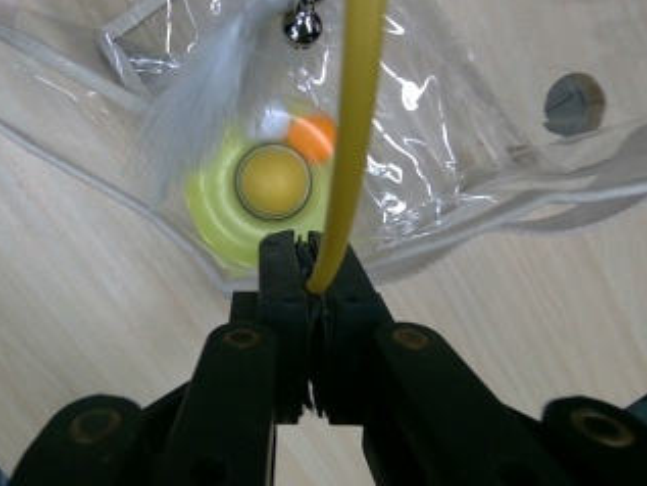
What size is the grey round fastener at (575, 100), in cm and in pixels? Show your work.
Actual span ≈ 4.5 cm
Edge pixels: (564, 135), (584, 75)
Span in pixels = √((584 − 564)² + (135 − 75)²) = 63 px
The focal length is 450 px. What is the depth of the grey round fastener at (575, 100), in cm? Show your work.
Distance = focal length × actual span / span in pixels = 450 × 4.5 / 63 = 32.1 cm
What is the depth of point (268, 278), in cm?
9.2
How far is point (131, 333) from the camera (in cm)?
32.8
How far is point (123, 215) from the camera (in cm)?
31.4
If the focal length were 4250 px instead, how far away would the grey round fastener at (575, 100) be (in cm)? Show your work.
Distance = focal length × actual span / span in pixels = 4250 × 4.5 / 63 = 303.6 cm
